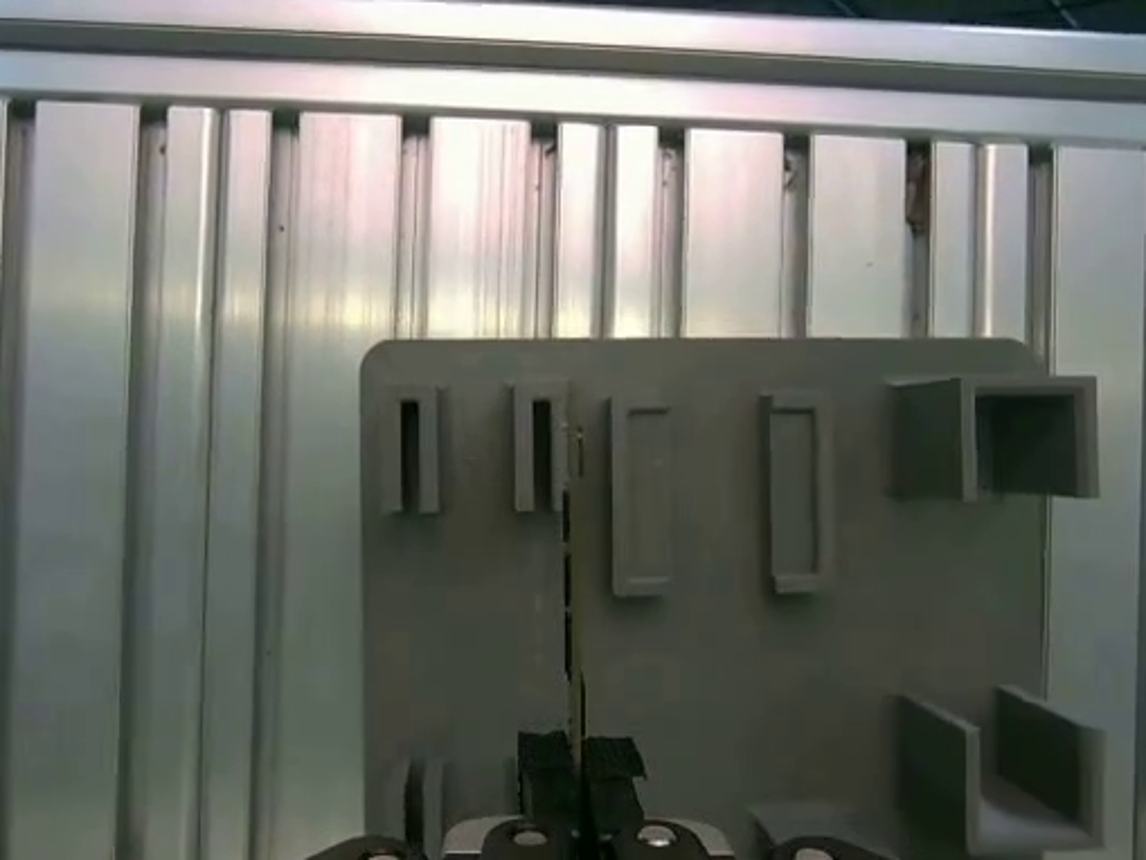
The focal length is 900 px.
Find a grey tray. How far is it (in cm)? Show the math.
Position in the image: (473, 663)
Edge pixels: (365, 623), (1041, 623)
Apparent size = 1041 − 365 = 676 px
Physical size ≈ 20.6 cm
Depth = focal length × physical size ÷ apparent size = 900 × 20.6 ÷ 676 = 27.4 cm
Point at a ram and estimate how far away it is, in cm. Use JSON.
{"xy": [575, 593], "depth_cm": 26.4}
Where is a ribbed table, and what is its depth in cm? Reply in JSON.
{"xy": [70, 435], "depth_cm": 26.8}
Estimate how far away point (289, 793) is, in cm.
26.9
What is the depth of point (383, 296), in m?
0.273
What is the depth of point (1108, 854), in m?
0.278
